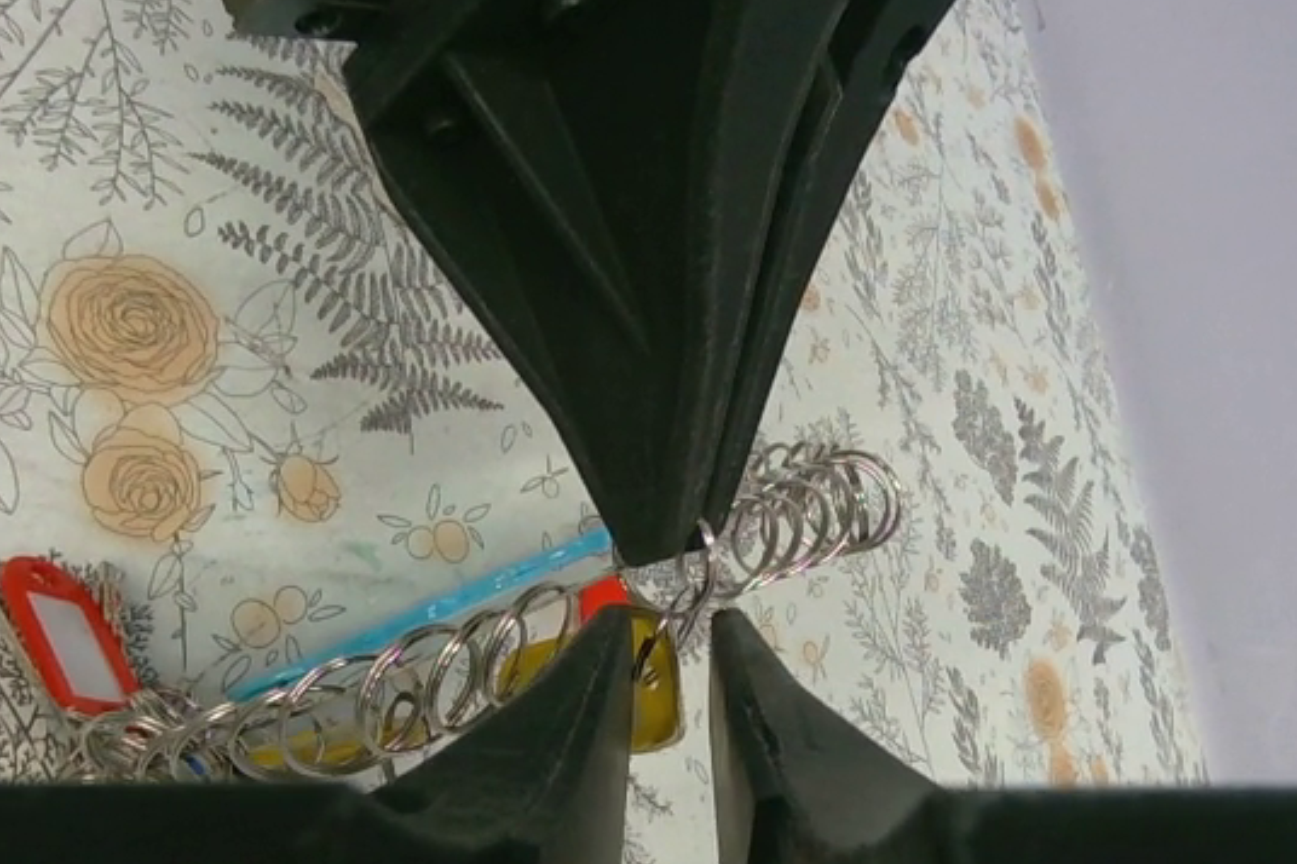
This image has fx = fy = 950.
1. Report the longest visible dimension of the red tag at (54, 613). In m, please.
0.038 meters
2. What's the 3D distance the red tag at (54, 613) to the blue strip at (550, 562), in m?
0.135 meters
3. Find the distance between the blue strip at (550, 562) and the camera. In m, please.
0.297 meters
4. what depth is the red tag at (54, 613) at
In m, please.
0.201 meters
